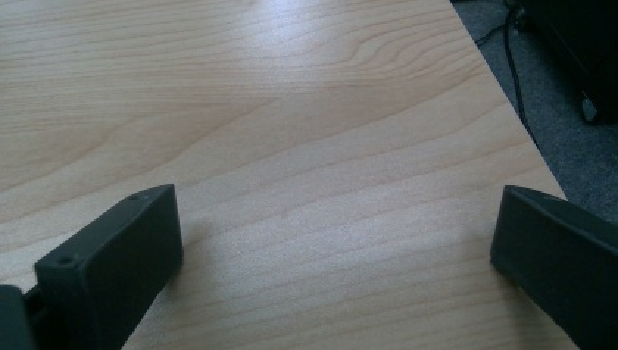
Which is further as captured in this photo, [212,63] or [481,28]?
[481,28]

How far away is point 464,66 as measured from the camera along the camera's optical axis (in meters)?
0.132

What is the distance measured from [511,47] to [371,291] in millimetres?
1348

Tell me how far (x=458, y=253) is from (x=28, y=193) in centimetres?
14.0

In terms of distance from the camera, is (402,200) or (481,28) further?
(481,28)

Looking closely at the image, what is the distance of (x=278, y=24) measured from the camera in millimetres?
143

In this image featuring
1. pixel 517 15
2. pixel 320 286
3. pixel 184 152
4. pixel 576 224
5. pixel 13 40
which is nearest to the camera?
pixel 576 224

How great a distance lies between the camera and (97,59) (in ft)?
0.437

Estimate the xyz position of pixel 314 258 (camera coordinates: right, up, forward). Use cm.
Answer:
(0.2, -2.5, 9.6)

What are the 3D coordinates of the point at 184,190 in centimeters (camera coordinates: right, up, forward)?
(-4.1, -0.5, 10.6)

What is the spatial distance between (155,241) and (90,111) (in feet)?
0.265

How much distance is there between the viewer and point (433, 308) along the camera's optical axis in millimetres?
90

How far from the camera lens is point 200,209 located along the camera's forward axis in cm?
10.3

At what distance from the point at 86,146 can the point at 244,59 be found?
0.224 feet

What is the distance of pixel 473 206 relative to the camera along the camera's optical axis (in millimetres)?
104

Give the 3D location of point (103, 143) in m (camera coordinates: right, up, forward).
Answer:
(-0.074, 0.011, 0.114)

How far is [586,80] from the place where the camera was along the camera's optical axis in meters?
0.947

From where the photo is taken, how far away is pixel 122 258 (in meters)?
0.061

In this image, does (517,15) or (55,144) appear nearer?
(55,144)

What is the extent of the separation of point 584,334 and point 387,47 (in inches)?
4.56

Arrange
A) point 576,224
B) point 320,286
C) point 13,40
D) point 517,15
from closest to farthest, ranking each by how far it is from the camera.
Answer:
point 576,224 → point 320,286 → point 13,40 → point 517,15

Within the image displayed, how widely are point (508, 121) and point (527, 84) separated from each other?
117.3cm

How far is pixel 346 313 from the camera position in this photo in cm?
8.9
